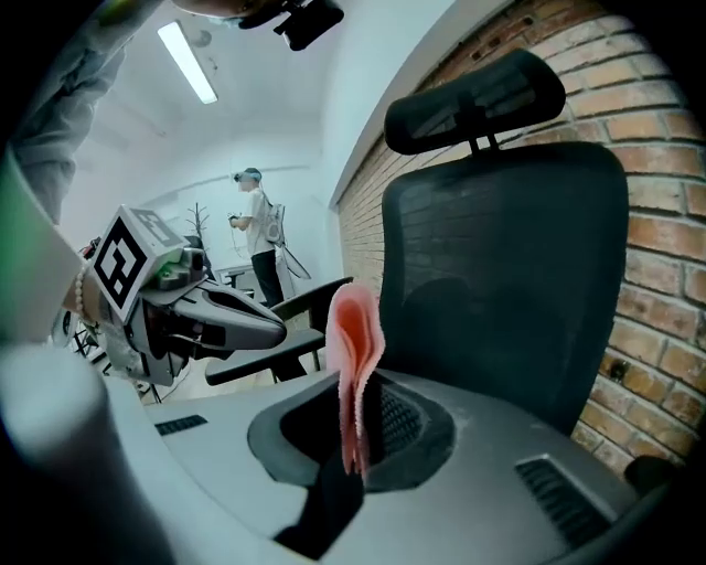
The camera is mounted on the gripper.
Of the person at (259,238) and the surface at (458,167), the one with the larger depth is the person at (259,238).
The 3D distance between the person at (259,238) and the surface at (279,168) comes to 61.8 in.
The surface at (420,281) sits 14.1 in from the camera.
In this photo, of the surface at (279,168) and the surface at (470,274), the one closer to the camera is the surface at (470,274).
